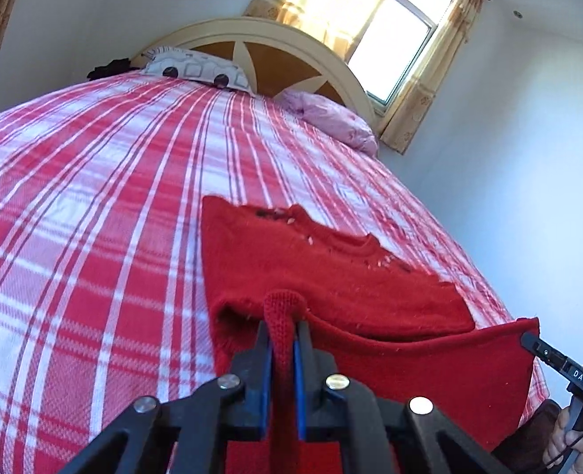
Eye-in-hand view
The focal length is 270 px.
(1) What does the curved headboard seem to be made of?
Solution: It looks like wood.
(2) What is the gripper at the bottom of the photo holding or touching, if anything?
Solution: It is gripping a fold of the red cloth on the bed.
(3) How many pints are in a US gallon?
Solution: Eight pints
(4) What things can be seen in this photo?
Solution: There is a bed with a headboard, a striped bedspread, pillows, a red garment, a window with curtains, black grippers and part of a hand.
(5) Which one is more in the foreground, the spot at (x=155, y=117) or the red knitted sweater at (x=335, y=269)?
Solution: The red knitted sweater at (x=335, y=269)
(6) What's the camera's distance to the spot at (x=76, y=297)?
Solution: 5.8 inches
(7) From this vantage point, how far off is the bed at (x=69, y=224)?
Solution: 7.5 inches
